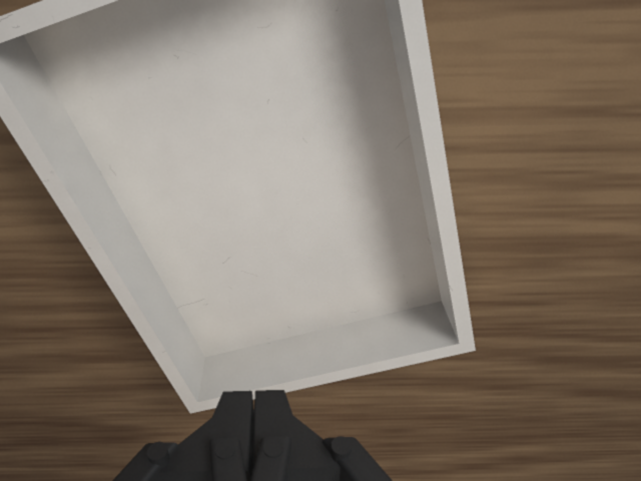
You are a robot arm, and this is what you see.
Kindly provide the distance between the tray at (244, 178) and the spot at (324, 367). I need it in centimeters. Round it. about 10 cm
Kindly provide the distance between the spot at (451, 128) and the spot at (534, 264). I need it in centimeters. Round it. about 9 cm
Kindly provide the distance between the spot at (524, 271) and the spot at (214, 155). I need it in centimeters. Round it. about 17 cm
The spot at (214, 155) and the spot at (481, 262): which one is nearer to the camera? the spot at (214, 155)
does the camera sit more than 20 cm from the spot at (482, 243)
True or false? true
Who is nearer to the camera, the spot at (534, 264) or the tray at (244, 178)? the tray at (244, 178)
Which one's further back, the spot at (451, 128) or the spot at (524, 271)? the spot at (524, 271)
